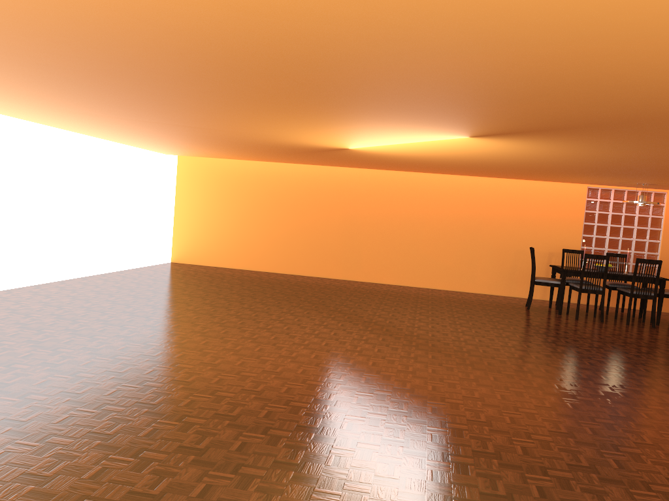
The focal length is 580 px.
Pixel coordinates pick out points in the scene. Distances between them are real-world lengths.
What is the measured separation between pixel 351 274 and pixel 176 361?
17.8 ft

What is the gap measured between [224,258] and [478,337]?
5098 millimetres

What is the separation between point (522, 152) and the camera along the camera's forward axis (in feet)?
17.0

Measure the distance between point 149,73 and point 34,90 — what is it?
1.38 meters

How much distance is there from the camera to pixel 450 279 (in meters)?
8.79

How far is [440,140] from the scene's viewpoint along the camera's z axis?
4813mm

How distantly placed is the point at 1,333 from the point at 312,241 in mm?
5436

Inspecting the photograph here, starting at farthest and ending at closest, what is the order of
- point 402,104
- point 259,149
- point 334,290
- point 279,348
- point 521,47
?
point 334,290, point 259,149, point 279,348, point 402,104, point 521,47

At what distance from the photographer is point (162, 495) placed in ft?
6.77

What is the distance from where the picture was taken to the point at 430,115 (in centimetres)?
367

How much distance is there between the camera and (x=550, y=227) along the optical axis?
8515 mm

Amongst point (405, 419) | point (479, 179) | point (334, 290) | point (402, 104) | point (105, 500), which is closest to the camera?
point (105, 500)

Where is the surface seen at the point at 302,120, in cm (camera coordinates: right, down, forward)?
(-24, -97, 433)

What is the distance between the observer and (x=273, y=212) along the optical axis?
30.1 feet

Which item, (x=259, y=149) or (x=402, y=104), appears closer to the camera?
(x=402, y=104)

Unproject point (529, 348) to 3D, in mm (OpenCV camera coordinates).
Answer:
(1715, 859, 5096)

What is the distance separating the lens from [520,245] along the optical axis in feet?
28.2

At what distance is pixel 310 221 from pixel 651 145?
18.4 feet

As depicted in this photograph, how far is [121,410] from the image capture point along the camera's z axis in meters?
2.83

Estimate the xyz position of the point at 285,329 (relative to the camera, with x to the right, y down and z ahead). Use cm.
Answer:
(-43, 69, 502)

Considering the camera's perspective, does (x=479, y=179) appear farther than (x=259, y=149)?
Yes

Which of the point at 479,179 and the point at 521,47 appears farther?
the point at 479,179

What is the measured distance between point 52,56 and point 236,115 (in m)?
1.62
